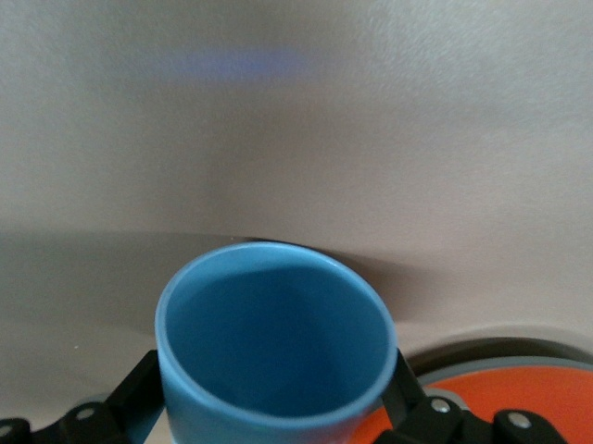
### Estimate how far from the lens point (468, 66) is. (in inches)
Point (468, 66) has a depth from the camera of 4 inches.

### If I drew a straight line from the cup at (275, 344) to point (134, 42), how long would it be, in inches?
From the cup at (275, 344) to point (134, 42) it is 5 inches.

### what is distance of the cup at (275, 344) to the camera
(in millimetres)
The camera is separated from the cup at (275, 344) by 163 millimetres.

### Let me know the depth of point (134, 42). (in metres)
The z-distance from the camera to point (134, 42) is 0.11 metres.

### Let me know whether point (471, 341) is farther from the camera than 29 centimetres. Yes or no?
No

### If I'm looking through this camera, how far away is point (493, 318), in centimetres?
Point (493, 318) appears at a camera distance of 16 centimetres.

